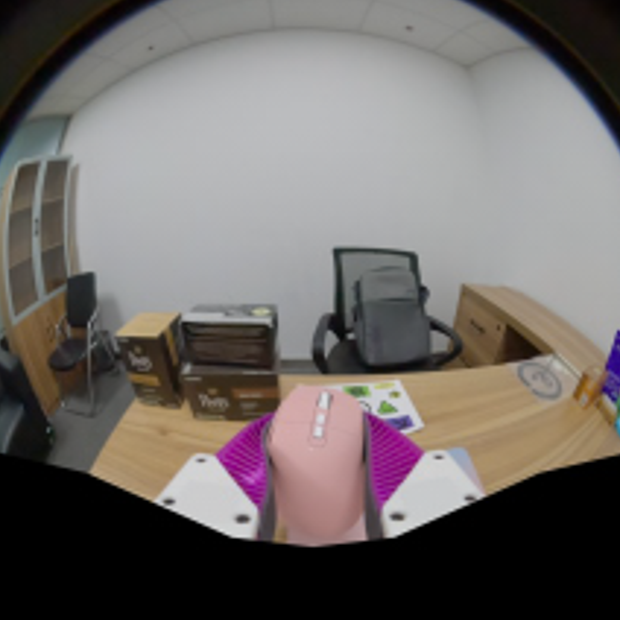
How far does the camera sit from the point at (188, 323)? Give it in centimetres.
32.8 cm
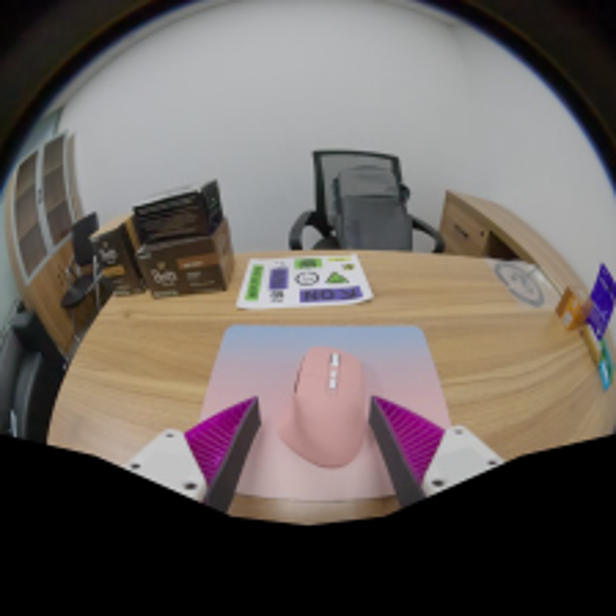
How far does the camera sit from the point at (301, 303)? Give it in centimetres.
35.1 cm
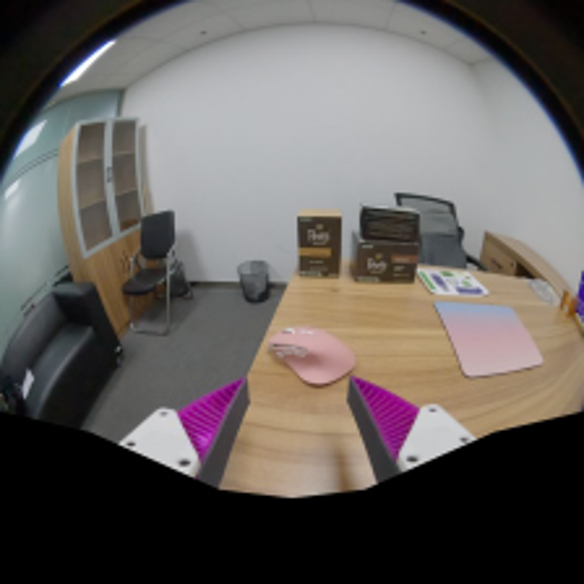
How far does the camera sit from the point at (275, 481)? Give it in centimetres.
16.1 cm
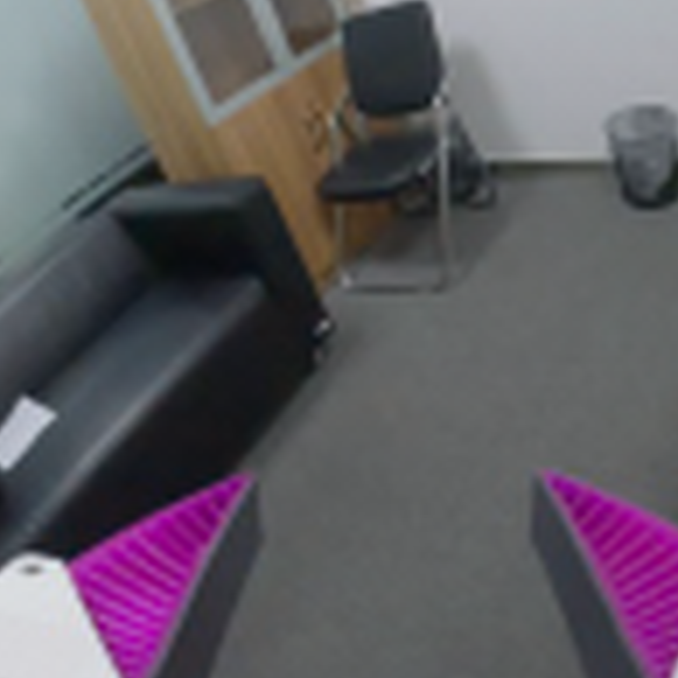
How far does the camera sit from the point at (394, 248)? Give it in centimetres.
223.7 cm
